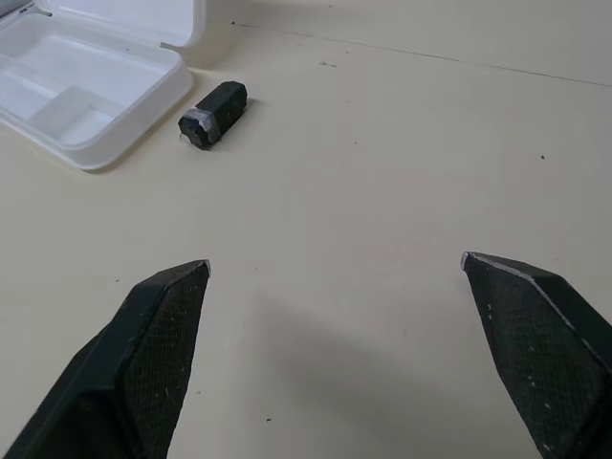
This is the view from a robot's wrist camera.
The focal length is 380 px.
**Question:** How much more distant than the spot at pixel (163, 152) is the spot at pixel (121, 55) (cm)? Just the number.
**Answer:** 5.0

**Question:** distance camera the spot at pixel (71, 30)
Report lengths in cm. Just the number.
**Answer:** 27.3

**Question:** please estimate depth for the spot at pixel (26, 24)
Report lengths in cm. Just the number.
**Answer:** 28.4

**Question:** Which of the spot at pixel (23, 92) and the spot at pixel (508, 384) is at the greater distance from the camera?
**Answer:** spot at pixel (23, 92)

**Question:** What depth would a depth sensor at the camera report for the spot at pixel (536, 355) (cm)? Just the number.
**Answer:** 7.1

